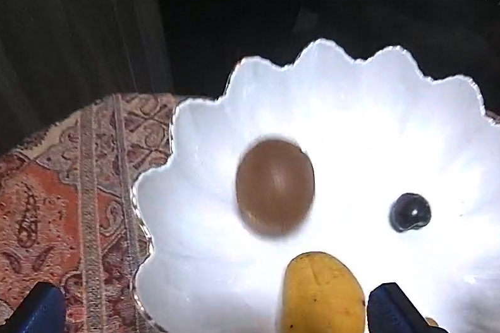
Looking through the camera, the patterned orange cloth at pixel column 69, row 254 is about 27.0 centimeters away.
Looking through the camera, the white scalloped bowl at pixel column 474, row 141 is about 25.2 centimeters away.
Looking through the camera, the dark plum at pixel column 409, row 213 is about 24.4 centimeters away.
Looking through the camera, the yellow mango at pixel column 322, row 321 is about 19.4 centimeters away.
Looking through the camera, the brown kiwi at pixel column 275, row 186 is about 23.1 centimeters away.
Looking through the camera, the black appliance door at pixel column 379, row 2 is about 35.7 centimeters away.
